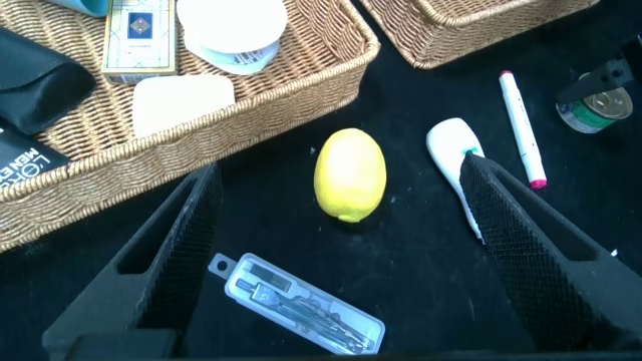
Taking horizontal pixel position as a number rising toward the right, does the white round lid score lower than the lemon? yes
Sliding a ruler held flat across the picture from its top edge downward, which of the white round lid or the lemon does the ruler reach first? the white round lid
In a mirrored copy of the camera image, which side of the lemon would the white round lid appear on: right or left? right
